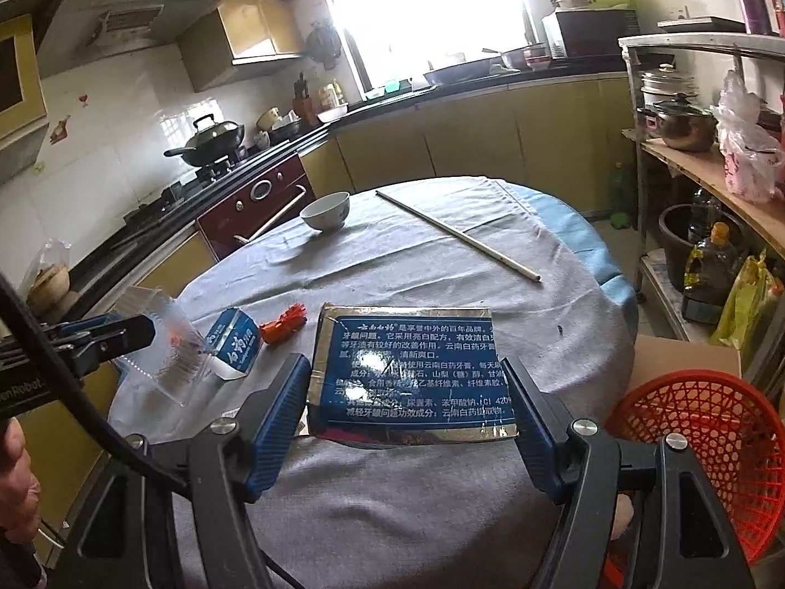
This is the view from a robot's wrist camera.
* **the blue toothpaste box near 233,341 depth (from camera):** 15.8 in
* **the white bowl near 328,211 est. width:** 3.8 in
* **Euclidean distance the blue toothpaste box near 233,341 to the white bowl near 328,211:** 13.7 in
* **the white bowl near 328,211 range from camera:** 26.4 in
